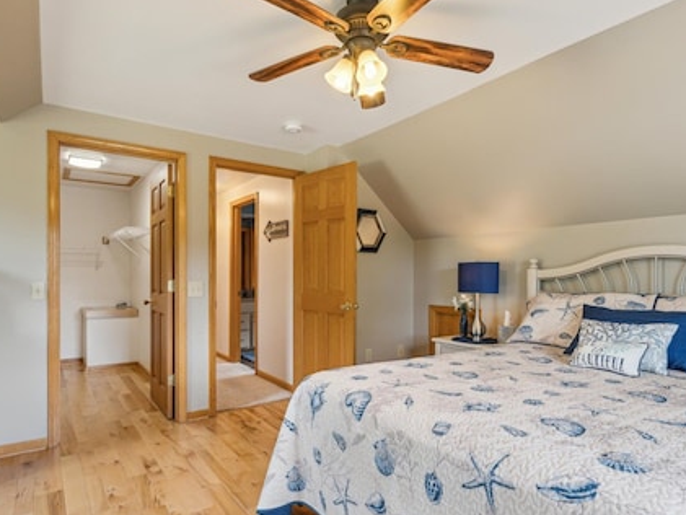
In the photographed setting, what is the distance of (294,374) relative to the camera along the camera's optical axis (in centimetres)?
406

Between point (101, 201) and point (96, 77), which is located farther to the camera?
point (101, 201)

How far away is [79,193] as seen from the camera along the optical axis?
228 inches

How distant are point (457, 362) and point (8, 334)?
2.84 meters

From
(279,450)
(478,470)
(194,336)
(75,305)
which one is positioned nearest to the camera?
(478,470)

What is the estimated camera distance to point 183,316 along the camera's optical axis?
343 centimetres

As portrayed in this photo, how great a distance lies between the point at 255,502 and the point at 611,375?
1.90 m

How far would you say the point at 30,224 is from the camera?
2.88 metres

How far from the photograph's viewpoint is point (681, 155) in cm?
252

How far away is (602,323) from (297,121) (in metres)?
2.48

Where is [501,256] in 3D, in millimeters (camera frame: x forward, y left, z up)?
(3865, -1414, -3)

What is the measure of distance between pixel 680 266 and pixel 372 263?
249cm

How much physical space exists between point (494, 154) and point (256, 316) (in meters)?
3.27

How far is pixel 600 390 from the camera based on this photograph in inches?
69.4

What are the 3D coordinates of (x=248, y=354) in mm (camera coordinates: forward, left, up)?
(5927, 1325, -1367)

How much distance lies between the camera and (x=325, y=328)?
364cm

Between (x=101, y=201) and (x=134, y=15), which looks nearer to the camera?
(x=134, y=15)

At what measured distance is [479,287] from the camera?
359cm

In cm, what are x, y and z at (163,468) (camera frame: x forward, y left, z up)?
(257, 110, -130)

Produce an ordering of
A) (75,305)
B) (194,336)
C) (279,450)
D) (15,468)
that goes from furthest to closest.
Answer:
(75,305) > (194,336) > (15,468) > (279,450)

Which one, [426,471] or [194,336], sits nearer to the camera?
[426,471]

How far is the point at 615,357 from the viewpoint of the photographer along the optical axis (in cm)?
212

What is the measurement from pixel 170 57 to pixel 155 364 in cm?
269
